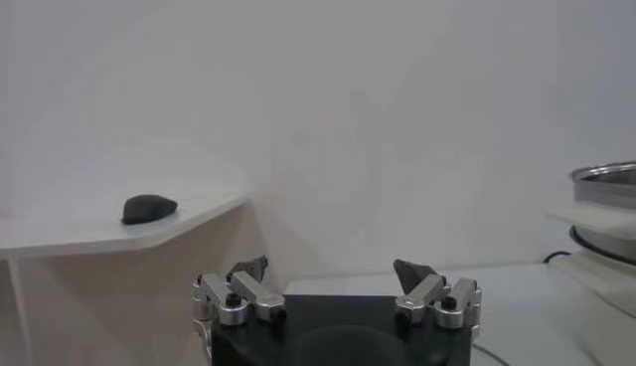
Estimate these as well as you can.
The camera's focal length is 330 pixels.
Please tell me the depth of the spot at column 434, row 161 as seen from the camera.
Approximately 26.5 inches
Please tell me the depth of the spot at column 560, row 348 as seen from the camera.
Approximately 16.4 inches
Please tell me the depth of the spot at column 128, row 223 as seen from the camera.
Approximately 19.9 inches
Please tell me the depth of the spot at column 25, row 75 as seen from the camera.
Approximately 28.6 inches
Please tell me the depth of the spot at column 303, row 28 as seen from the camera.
Approximately 25.8 inches
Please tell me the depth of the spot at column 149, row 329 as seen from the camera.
Approximately 32.2 inches
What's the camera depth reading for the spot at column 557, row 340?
Approximately 17.0 inches
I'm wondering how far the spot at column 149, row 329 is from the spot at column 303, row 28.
Approximately 31.6 inches
